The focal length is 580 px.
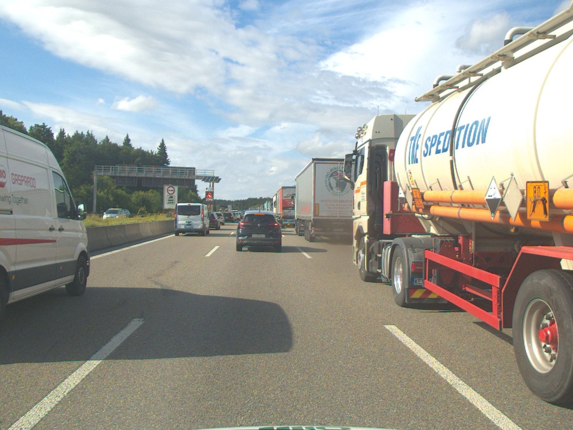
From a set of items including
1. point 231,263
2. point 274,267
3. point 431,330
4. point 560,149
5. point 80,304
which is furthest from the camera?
point 231,263

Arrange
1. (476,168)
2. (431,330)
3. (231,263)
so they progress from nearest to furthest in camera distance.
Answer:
(476,168) → (431,330) → (231,263)

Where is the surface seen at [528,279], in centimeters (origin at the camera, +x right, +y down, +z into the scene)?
(225, 57, 543)

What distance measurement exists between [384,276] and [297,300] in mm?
2336

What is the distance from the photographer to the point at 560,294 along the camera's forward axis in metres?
4.68

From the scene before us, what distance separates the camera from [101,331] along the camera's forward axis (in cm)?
732

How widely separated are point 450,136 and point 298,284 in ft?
18.2

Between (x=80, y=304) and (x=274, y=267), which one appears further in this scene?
(x=274, y=267)

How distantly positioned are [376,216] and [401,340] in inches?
241

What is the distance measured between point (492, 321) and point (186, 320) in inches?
165

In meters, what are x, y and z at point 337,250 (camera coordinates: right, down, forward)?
(2.07, 1.39, 23.75)

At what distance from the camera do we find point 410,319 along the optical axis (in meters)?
8.77

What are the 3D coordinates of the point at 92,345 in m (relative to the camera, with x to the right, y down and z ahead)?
(-2.19, 1.41, 6.49)

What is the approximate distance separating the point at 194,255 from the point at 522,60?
14705 mm

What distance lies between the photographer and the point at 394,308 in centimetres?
931

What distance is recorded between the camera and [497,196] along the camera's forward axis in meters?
5.83

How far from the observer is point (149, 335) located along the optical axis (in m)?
7.07

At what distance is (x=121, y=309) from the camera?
908cm

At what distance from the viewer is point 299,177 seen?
27836mm

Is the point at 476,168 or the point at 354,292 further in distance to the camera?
the point at 354,292

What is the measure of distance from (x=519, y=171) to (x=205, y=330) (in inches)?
164

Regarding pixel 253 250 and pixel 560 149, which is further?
pixel 253 250

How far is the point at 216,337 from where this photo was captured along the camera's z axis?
708 centimetres
